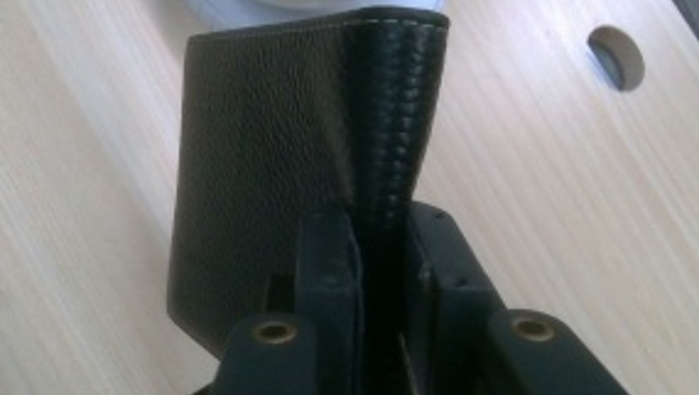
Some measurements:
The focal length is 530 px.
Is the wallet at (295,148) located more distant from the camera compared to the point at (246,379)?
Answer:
yes
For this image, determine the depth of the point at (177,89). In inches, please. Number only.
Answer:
10.5
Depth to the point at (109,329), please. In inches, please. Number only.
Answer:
9.0
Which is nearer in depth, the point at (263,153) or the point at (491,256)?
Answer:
point at (263,153)
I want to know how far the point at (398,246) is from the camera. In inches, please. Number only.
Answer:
3.9
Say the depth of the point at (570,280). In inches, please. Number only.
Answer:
12.2
